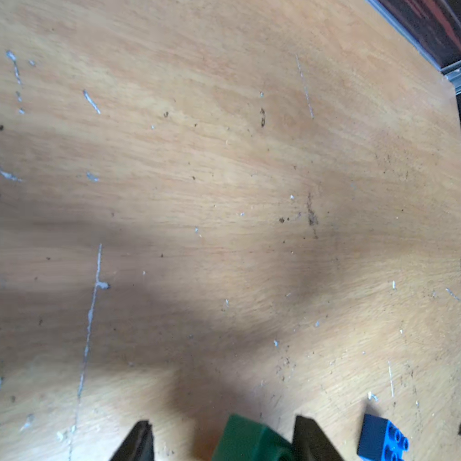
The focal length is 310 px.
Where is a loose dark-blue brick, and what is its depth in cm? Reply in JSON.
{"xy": [384, 445], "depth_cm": 23.6}
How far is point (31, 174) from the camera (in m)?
0.12
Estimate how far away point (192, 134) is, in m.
0.18
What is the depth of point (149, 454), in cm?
8.6
